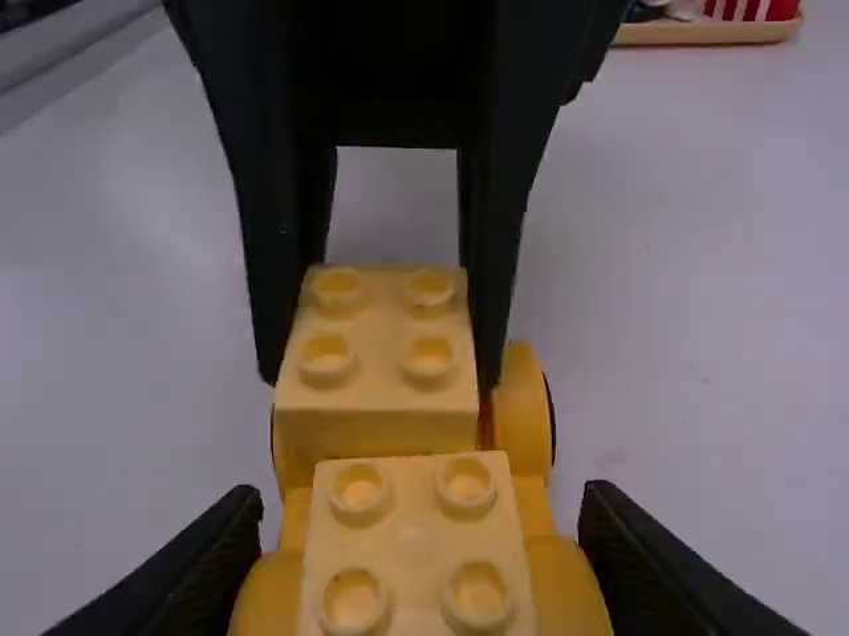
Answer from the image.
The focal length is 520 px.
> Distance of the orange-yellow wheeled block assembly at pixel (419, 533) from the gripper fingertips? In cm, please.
1.8 centimeters.
